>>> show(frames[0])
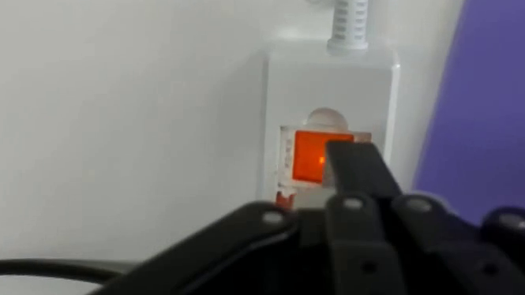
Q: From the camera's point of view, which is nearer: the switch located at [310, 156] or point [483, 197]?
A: the switch located at [310, 156]
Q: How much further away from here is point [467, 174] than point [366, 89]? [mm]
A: 47 millimetres
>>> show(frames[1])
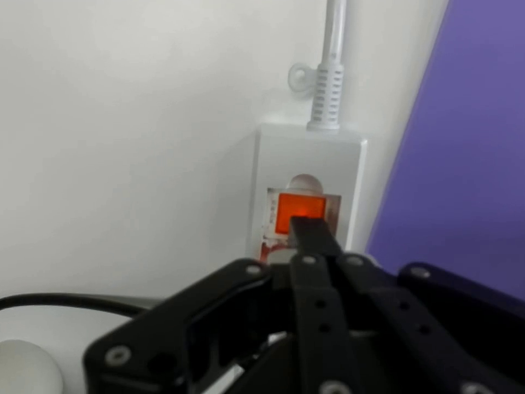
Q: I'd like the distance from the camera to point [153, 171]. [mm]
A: 225 millimetres
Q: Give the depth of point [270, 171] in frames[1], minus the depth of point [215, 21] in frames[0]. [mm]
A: -61 millimetres
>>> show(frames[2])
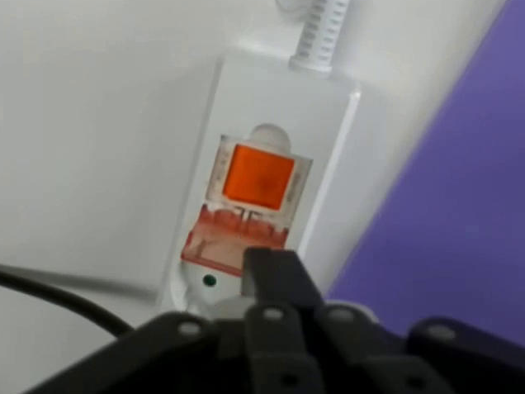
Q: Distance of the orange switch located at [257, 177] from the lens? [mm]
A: 219 millimetres
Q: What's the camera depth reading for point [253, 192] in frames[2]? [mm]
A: 220 millimetres
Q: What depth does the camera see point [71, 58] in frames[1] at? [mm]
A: 213 millimetres
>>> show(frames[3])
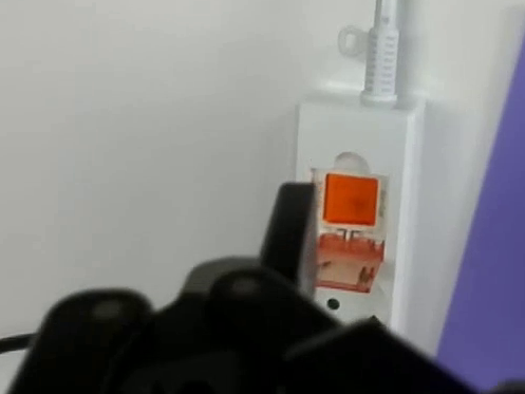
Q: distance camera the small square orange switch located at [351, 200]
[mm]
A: 309 millimetres
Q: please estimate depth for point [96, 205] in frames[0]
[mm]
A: 277 millimetres
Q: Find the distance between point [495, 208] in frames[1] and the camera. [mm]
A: 215 millimetres
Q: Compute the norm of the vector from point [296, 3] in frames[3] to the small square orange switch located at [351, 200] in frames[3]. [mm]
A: 91 millimetres
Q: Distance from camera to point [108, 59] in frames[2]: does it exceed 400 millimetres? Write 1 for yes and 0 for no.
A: 0
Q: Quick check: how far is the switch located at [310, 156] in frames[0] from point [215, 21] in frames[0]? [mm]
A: 73 millimetres
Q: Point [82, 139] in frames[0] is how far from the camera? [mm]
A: 266 millimetres
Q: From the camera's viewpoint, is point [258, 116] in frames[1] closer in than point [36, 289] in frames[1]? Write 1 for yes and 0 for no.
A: 1
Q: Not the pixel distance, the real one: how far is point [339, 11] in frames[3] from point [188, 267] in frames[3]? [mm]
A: 144 millimetres
